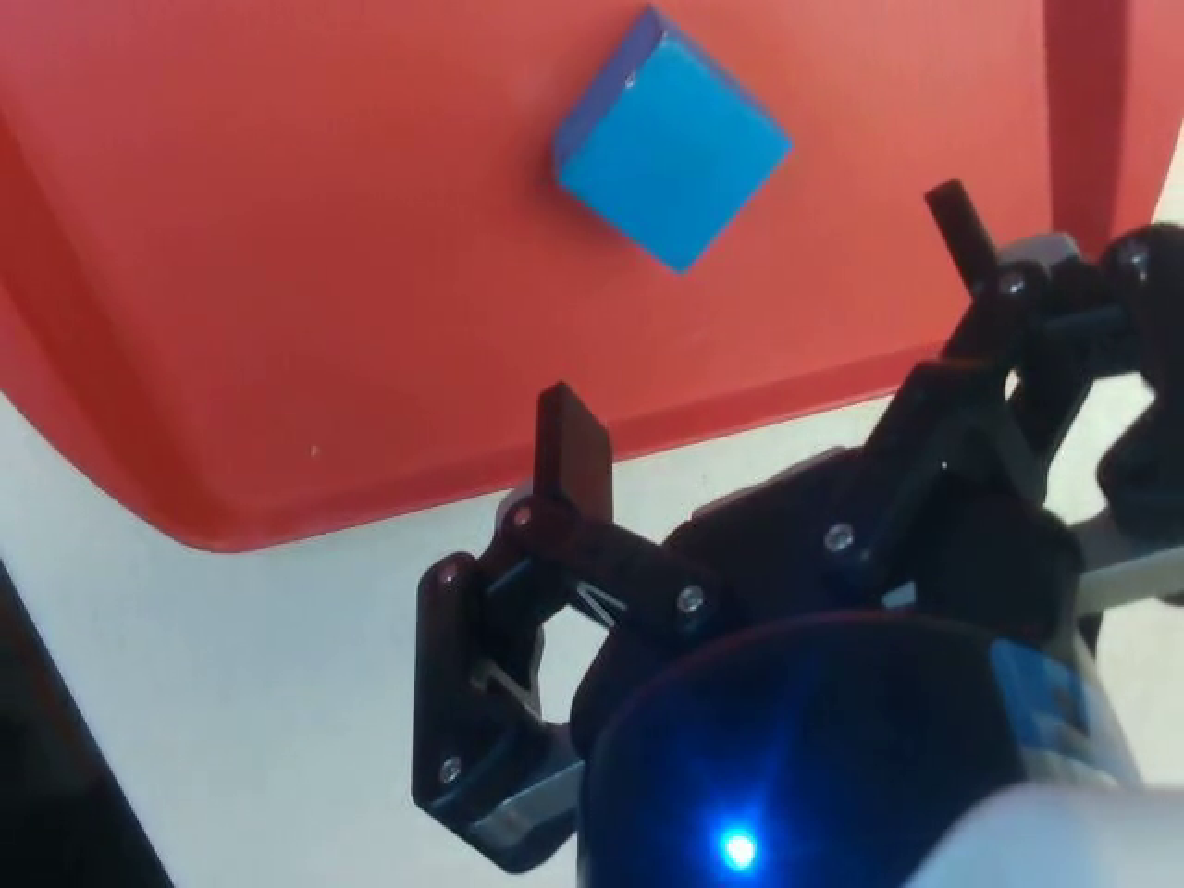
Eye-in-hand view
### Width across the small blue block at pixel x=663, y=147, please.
5.9 centimeters

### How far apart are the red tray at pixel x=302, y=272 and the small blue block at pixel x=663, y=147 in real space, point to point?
13.6 centimeters

